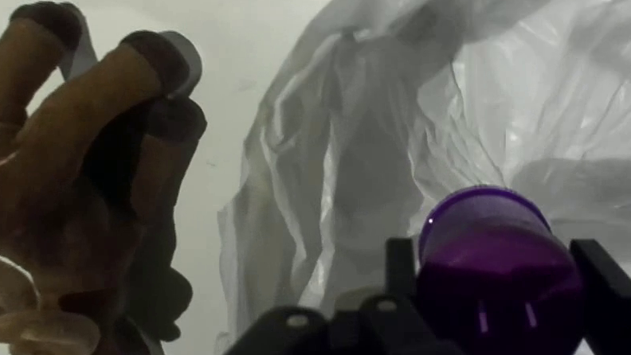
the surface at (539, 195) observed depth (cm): 25.1
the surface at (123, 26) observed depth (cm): 32.2
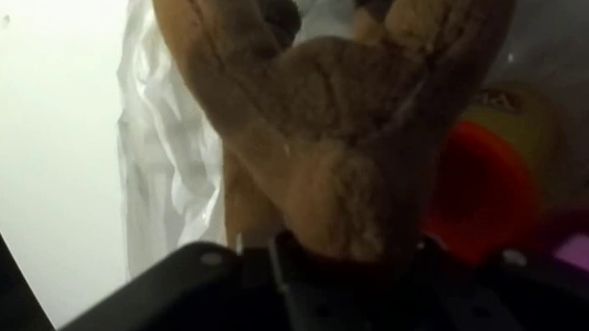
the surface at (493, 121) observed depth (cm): 19.5
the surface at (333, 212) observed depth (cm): 11.1
